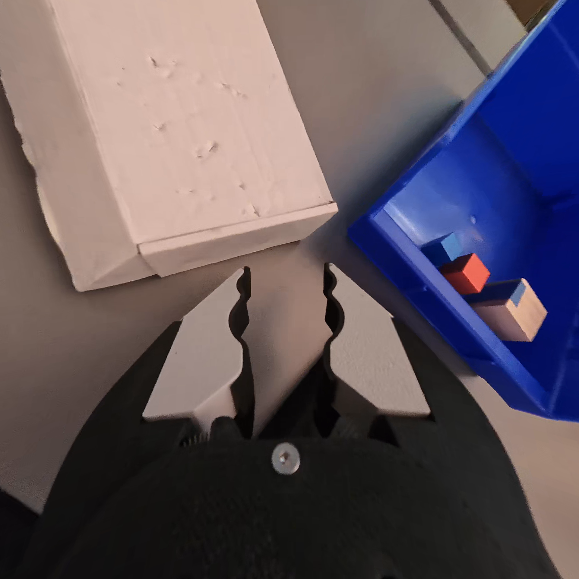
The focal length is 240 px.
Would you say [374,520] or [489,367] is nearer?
[374,520]

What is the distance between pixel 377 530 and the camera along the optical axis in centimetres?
4.1

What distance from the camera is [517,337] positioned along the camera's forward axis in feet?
0.68

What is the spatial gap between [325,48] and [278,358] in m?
0.29

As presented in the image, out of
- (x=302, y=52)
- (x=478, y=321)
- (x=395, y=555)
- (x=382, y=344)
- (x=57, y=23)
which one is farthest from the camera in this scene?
(x=302, y=52)

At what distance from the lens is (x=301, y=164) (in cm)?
14.0

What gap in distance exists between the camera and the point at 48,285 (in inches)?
5.31

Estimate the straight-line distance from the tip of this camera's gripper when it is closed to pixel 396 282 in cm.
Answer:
8.9

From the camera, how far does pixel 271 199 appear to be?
0.13m

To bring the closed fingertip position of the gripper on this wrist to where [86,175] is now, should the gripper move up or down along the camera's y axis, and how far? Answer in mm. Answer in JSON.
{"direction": "up", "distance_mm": 39}

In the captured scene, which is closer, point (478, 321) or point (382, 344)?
point (382, 344)

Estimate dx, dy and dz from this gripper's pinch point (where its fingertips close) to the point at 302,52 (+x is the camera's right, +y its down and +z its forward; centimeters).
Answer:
(1.3, -20.4, 6.9)

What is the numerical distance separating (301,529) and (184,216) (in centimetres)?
11.5

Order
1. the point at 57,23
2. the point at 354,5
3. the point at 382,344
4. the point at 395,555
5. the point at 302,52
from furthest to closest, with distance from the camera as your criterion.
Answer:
the point at 354,5 > the point at 302,52 > the point at 57,23 > the point at 382,344 > the point at 395,555

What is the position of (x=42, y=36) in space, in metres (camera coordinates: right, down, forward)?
(-0.112, -0.115, 0.111)

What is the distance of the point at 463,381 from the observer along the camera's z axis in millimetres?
226

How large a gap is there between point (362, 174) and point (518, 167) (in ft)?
0.80

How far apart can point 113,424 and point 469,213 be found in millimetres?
333

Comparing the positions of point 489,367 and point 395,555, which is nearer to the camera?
point 395,555

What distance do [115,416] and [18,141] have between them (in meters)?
0.18

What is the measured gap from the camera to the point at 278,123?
139mm

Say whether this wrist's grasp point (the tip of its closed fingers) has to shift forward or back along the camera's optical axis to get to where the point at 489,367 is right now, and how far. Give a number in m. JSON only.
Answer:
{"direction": "forward", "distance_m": 0.027}

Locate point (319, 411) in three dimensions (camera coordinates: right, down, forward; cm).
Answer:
(1.9, 7.7, 15.4)

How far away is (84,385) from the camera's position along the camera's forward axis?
133 millimetres

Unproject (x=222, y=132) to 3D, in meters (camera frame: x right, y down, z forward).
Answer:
(-0.035, -0.082, 0.126)

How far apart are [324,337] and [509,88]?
0.34 m

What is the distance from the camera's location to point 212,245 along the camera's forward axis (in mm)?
123
